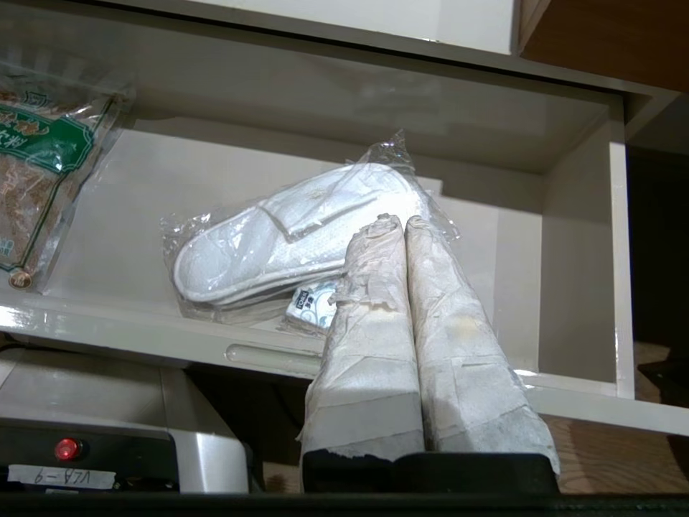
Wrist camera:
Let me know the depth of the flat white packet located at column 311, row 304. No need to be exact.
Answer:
47 cm
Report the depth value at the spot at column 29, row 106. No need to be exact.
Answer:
54 cm
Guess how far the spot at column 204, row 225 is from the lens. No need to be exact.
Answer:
51 cm
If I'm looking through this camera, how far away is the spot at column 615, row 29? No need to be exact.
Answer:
33 cm
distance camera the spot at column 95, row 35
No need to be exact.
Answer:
45 cm
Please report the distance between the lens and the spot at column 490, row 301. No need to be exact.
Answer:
51 cm
